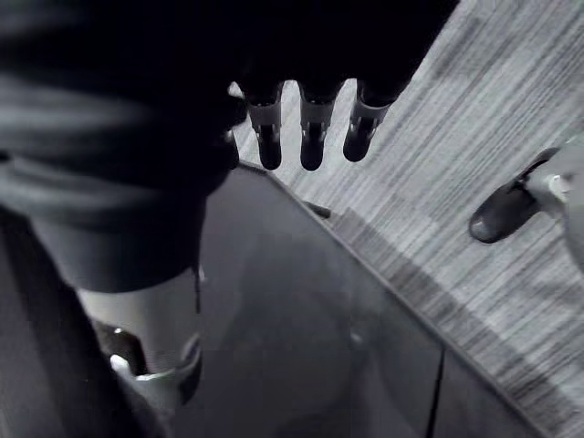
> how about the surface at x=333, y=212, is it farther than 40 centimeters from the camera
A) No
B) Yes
B) Yes
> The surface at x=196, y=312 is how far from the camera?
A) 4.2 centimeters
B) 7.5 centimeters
B) 7.5 centimeters
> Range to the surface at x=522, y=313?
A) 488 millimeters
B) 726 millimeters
A) 488 millimeters
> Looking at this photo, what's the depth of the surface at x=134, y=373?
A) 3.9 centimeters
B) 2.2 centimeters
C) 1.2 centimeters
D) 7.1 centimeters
D) 7.1 centimeters
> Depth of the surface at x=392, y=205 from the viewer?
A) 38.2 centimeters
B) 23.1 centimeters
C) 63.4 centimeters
C) 63.4 centimeters
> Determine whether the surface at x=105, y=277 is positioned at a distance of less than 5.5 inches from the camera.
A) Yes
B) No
A) Yes
